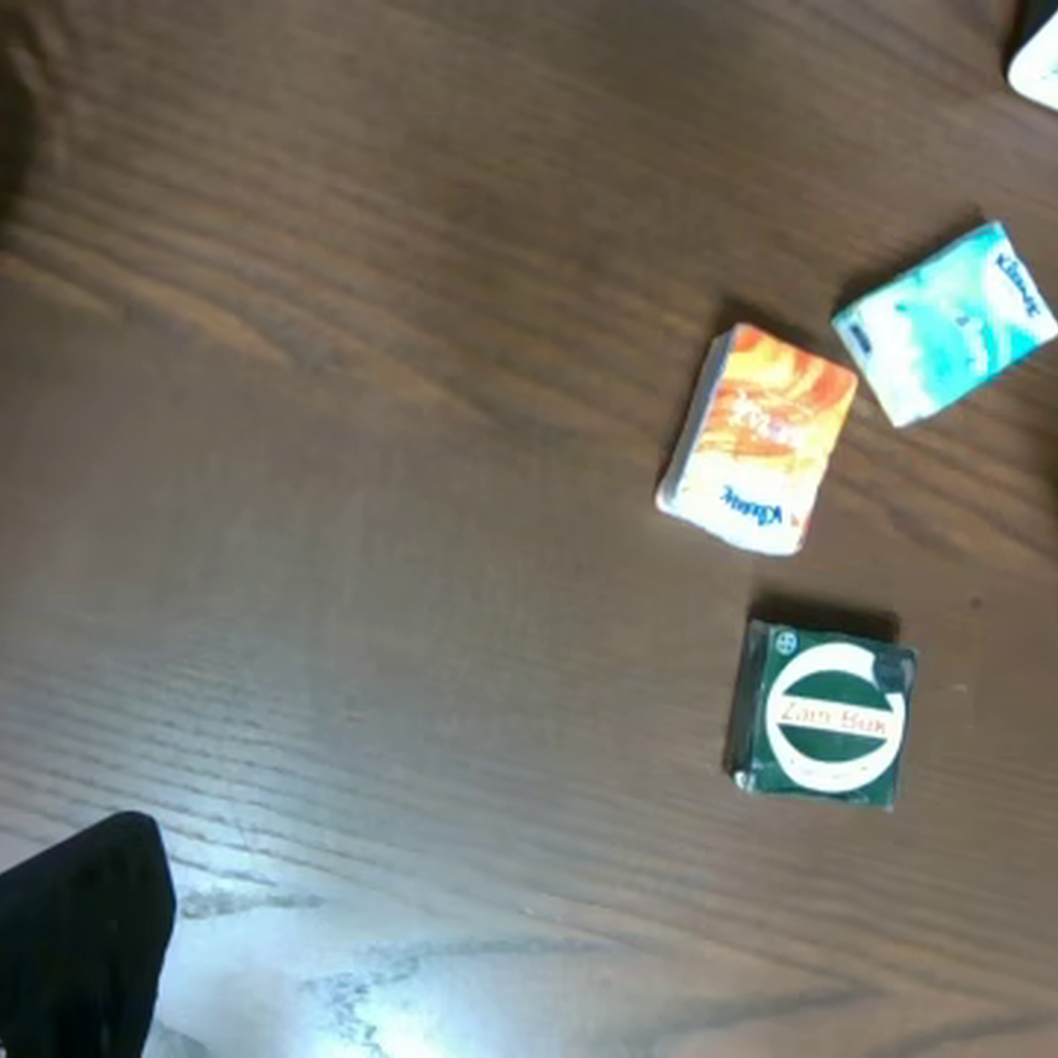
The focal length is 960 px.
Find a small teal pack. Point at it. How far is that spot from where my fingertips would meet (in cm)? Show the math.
Where the fingertips would meet: at (609, 869), depth ≈ 9.5 cm
Small teal pack: at (953, 321), depth ≈ 36.8 cm
Forward = object depth − fingertip depth = 36.8 − 9.5 = 27.3 cm
Right of the fingertips ≈ 13.0 cm
Down from the fingertips ≈ -11.5 cm
Straight-line distance = √(forward² + right² + down²) = √(27.3² + 13.0² + (-11.5)²) = 32.4 cm
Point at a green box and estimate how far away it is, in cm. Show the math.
Pixel: (824, 686)
Edges: (737, 703), (902, 731)
Apparent size = √((902 − 737)² + (731 − 703)²) = 167 px
Physical size ≈ 6.3 cm
Depth = focal length × physical size / apparent size = 960 × 6.3 / 167 = 36.2 cm
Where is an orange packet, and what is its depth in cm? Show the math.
Pixel: (771, 407)
Edges: (722, 537), (792, 347)
Apparent size = √((792 − 722)² + (537 − 347)²) = 202 px
Physical size ≈ 7.5 cm
Depth = focal length × physical size / apparent size = 960 × 7.5 / 202 = 35.6 cm
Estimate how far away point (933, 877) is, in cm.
39.3
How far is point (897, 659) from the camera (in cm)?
36.3
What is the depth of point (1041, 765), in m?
0.41
